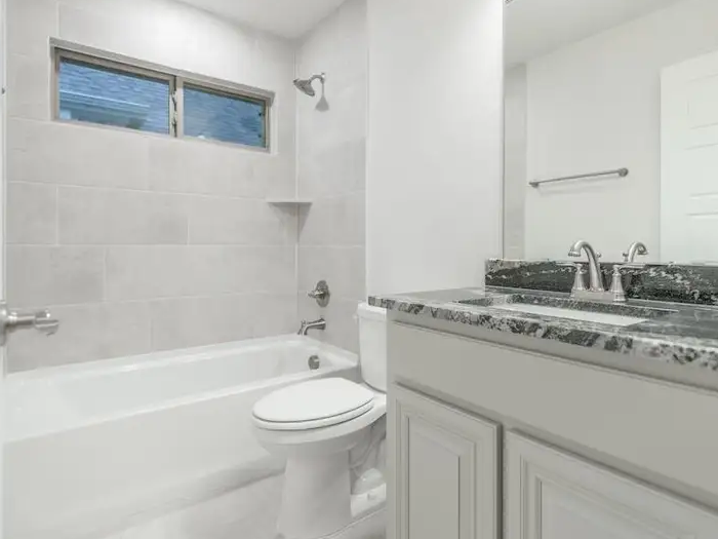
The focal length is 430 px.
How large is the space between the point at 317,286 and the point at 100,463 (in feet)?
4.51

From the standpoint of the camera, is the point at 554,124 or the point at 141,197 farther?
the point at 141,197

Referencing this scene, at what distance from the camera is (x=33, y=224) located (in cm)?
210

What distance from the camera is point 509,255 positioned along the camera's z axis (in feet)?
5.35

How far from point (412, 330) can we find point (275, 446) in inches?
27.9

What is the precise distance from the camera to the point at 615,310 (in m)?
1.15

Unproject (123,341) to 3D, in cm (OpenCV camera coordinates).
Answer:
(-123, 38, 234)

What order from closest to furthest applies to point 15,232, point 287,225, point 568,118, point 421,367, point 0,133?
point 0,133, point 421,367, point 568,118, point 15,232, point 287,225

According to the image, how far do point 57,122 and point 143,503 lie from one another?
5.87 feet

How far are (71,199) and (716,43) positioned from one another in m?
2.61

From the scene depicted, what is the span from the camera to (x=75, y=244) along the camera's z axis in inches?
86.6

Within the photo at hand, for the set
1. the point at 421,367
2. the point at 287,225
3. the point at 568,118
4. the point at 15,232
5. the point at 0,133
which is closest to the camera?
the point at 0,133

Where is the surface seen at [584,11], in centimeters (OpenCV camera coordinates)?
(76, -86, 141)

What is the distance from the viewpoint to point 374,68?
7.38 ft

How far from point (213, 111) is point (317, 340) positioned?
154cm

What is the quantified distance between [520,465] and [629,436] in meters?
0.26

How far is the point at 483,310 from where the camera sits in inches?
40.2

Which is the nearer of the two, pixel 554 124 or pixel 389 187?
pixel 554 124

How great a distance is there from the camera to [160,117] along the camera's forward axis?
250 cm

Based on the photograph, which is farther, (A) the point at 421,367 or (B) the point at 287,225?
(B) the point at 287,225

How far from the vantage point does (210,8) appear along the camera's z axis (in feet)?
8.11

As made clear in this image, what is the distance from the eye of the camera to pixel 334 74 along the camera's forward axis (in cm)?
253

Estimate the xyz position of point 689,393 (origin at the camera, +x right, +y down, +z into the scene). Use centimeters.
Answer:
(51, 19, 65)
